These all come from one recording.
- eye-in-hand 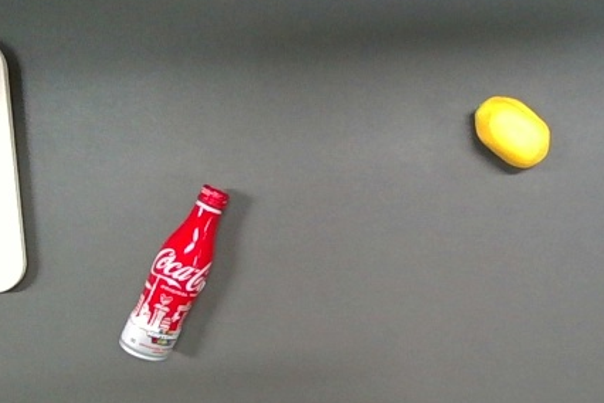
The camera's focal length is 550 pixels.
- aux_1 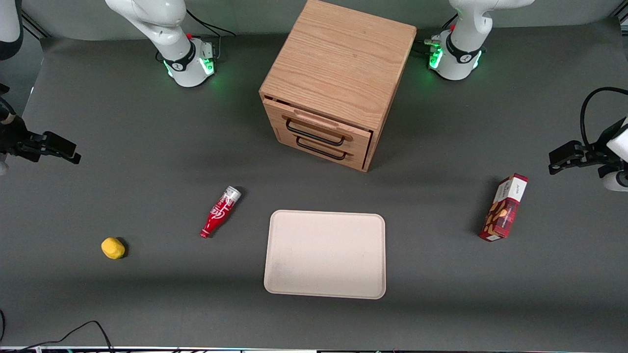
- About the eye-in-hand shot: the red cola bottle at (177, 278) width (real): 5.5 cm
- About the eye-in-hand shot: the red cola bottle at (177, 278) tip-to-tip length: 19.0 cm
